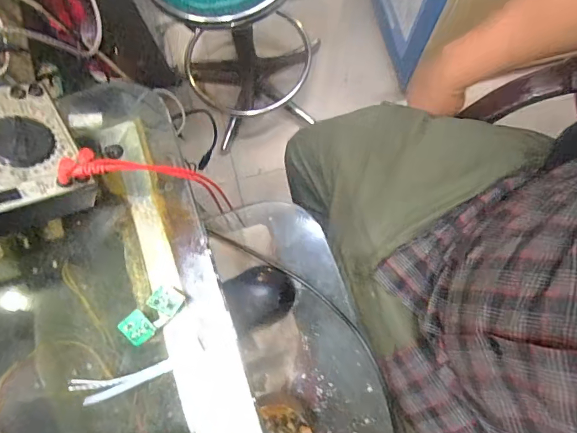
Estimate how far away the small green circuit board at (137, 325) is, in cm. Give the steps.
Edge pixels: (126, 316), (148, 340)
True size ≈ 2.5 cm
Apparent size = √((148 − 126)² + (340 − 316)²) = 33 px
Focal length ≈ 410 px
Distance from the camera = focal length × true size ÷ apparent size = 410 × 2.5 ÷ 33 = 31.1 cm
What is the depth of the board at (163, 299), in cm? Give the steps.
Edge pixels: (153, 291), (180, 309)
True size ≈ 2.5 cm
Apparent size = √((180 − 153)² + (309 − 291)²) = 32 px
Distance from the camera = focal length × true size ÷ apparent size = 410 × 2.5 ÷ 32 = 32.0 cm
